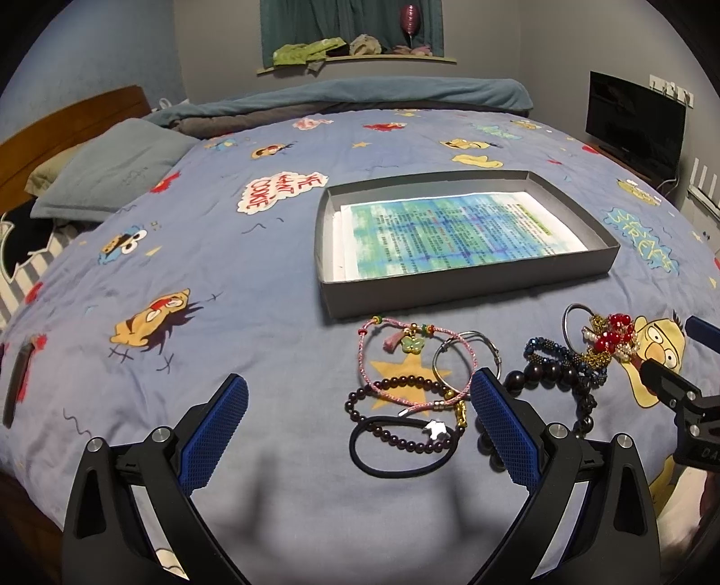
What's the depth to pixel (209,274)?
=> 279mm.
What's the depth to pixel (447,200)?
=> 334mm.
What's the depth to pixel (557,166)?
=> 444mm.
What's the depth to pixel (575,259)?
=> 186mm.
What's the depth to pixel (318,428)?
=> 156mm.
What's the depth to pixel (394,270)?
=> 243mm.
